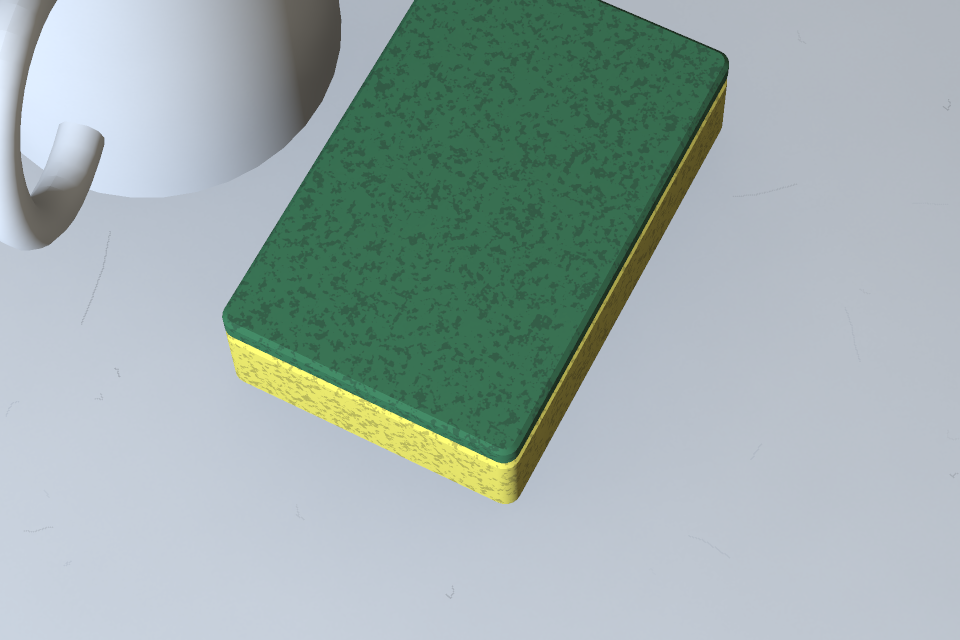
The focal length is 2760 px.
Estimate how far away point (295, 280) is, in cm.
54.4
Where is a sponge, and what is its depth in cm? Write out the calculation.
Pixel: (478, 229)
Edges: (332, 134), (628, 297)
Size in the image = sqrt((628 - 332)^2 + (297 - 134)^2) = 338 px
Real size: about 6.9 cm
Distance = focal length * real size / size in the image = 2760 * 6.9 / 338 = 56.3 cm
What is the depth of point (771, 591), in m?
0.544
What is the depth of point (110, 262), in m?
0.579
